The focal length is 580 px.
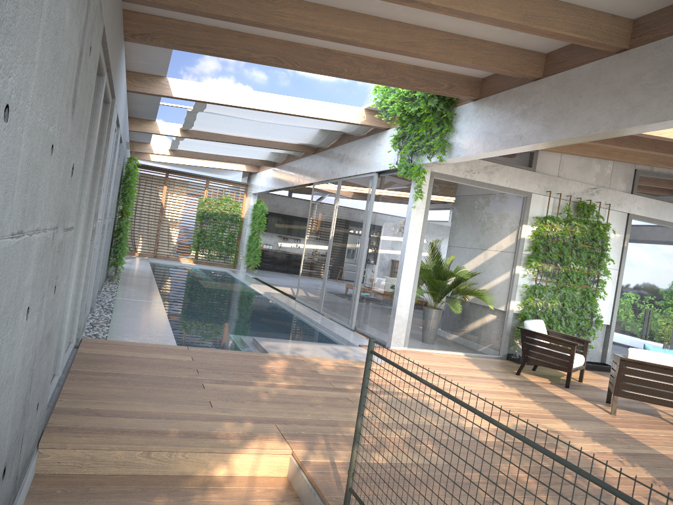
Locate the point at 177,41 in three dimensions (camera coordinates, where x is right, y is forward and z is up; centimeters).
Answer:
(-163, 599, 216)

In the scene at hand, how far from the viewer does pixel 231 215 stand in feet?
68.6

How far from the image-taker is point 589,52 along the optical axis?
5.47 metres

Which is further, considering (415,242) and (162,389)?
(415,242)

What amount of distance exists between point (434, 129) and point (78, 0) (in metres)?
5.82

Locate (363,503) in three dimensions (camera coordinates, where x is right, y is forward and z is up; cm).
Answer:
(13, 288, -124)

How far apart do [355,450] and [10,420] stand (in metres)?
1.63

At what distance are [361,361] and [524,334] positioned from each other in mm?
2359

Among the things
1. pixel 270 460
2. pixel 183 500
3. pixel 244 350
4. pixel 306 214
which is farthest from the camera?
pixel 306 214

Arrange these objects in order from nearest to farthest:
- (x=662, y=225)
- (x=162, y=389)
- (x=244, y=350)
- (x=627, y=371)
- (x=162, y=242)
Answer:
(x=162, y=389) < (x=627, y=371) < (x=244, y=350) < (x=662, y=225) < (x=162, y=242)

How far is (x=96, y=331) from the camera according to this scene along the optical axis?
6.57 meters

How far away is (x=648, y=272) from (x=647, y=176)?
165 centimetres

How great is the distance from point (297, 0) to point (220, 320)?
5.44 meters

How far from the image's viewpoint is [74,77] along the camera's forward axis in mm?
2560

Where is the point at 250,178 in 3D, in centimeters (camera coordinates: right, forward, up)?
(-312, 2107, 267)

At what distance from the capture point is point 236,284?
15.8 metres

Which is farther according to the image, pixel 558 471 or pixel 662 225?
pixel 662 225

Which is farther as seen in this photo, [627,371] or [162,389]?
[627,371]

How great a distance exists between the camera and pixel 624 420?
6167mm

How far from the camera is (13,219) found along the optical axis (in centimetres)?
171

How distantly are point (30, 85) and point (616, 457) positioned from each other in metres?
4.93

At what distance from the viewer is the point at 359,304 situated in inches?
395

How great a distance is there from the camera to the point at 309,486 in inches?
133
